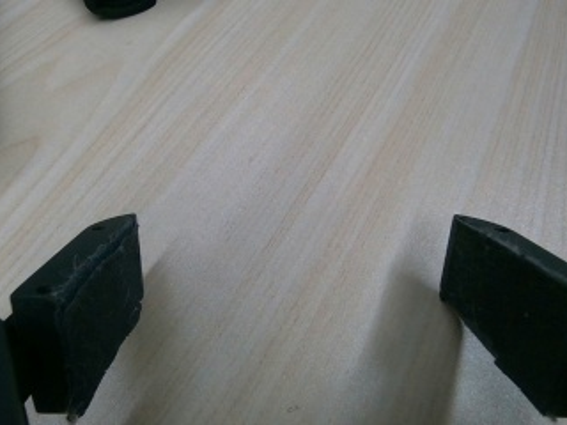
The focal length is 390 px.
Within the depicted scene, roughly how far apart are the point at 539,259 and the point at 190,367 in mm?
78

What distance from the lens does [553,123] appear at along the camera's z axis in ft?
0.453

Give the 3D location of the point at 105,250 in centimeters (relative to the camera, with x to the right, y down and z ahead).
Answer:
(-3.3, 0.7, 7.0)

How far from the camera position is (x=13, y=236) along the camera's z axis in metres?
0.106

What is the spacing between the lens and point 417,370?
9.7 centimetres

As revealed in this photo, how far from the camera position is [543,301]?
0.220 ft

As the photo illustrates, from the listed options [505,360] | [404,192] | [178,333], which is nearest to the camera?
[505,360]

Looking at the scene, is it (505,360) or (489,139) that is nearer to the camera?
(505,360)

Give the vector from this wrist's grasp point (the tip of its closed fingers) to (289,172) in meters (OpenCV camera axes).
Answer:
(0.000, -0.020, 0.008)

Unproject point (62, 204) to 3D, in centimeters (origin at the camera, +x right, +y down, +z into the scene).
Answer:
(-6.7, -0.2, 11.2)

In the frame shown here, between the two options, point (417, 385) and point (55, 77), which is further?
point (55, 77)

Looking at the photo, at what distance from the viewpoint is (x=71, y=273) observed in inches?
2.37

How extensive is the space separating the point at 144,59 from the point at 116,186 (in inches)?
2.23

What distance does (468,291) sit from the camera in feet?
0.282

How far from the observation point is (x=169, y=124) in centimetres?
12.8

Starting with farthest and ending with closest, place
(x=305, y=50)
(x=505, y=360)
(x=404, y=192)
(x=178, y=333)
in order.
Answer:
1. (x=305, y=50)
2. (x=404, y=192)
3. (x=178, y=333)
4. (x=505, y=360)

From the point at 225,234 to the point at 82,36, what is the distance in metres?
0.105

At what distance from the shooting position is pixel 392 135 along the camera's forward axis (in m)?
0.131

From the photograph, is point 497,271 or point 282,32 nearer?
point 497,271

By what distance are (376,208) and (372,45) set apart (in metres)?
0.073

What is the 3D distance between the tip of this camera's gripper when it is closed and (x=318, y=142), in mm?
35

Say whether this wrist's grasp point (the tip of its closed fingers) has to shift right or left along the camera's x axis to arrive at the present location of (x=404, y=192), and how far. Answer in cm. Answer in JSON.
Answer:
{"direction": "right", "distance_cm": 3.5}

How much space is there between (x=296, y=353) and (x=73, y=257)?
5.8cm

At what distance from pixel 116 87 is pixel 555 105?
0.514 feet

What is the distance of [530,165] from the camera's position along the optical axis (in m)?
0.129

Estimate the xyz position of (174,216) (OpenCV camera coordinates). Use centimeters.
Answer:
(-3.2, 0.1, 11.2)

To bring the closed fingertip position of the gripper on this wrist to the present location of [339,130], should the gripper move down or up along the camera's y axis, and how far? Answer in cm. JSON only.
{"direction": "up", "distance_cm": 3.5}
